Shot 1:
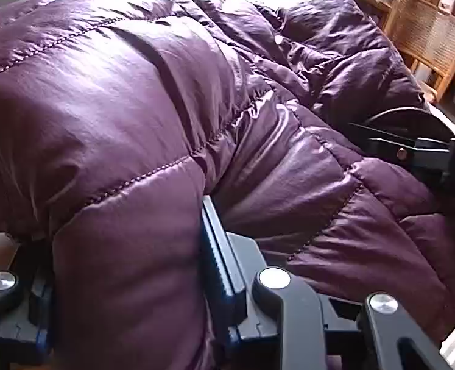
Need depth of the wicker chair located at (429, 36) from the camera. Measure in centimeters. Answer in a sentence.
The wicker chair located at (429, 36) sits 147.9 cm from the camera.
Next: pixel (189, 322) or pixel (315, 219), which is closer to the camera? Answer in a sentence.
The nearer to the camera, of pixel (189, 322) and pixel (315, 219), is pixel (189, 322).
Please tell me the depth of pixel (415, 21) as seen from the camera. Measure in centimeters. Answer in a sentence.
In this image, the depth of pixel (415, 21) is roughly 150.0 cm.
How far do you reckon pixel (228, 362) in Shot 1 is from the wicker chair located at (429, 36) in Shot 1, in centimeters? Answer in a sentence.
The real-world distance between pixel (228, 362) in Shot 1 and the wicker chair located at (429, 36) in Shot 1 is approximately 182.4 cm.
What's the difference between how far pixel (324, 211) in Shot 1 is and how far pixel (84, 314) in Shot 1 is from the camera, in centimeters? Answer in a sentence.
The difference in camera distance, pixel (324, 211) in Shot 1 minus pixel (84, 314) in Shot 1, is 5.6 cm.
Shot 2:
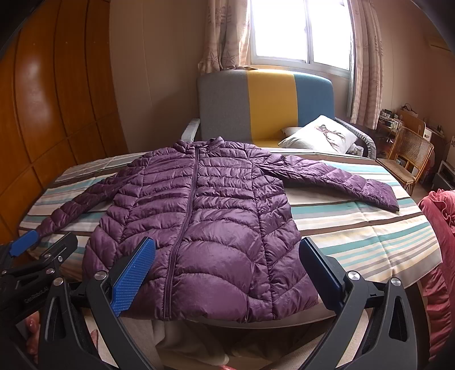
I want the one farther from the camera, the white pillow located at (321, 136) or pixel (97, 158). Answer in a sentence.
Looking at the white pillow located at (321, 136) and pixel (97, 158), the one further back is pixel (97, 158).
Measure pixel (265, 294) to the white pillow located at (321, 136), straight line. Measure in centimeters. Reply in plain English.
Straight-line distance, pixel (265, 294) to the white pillow located at (321, 136): 92.2 cm.
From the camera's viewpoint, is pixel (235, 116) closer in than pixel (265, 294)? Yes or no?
no
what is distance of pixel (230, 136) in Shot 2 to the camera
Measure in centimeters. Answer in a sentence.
Pixel (230, 136) in Shot 2 appears at a camera distance of 126.0 cm.
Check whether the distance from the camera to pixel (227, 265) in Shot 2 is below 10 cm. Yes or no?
no
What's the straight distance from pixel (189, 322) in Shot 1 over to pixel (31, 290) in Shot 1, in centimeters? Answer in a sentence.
As the crow flies, pixel (189, 322) in Shot 1 to pixel (31, 290) in Shot 1 is 4.1 cm.
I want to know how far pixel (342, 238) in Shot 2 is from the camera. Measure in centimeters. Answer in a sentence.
Along the camera's viewing axis, pixel (342, 238) in Shot 2 is 30.0 cm out.
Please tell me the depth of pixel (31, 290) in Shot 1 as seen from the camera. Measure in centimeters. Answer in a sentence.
The estimated depth of pixel (31, 290) in Shot 1 from the camera is 7.9 cm.
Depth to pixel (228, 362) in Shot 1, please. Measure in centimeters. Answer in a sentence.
Pixel (228, 362) in Shot 1 is at a depth of 8.8 cm.
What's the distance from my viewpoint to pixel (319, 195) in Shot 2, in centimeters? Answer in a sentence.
Looking through the camera, pixel (319, 195) in Shot 2 is about 41.6 cm away.
